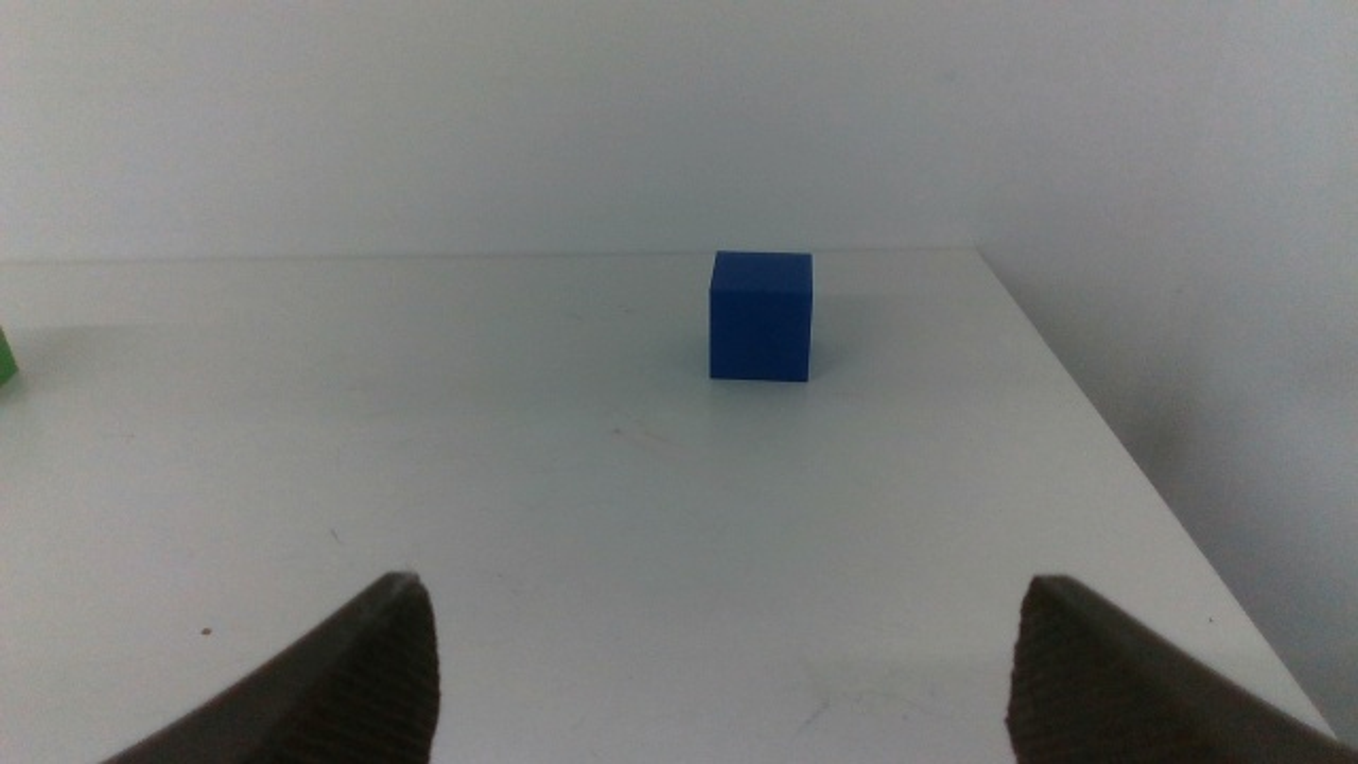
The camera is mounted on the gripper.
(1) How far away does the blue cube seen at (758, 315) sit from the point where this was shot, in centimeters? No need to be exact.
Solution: About 47 cm from the camera.
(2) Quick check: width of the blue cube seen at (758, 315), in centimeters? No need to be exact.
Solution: roughly 5 cm
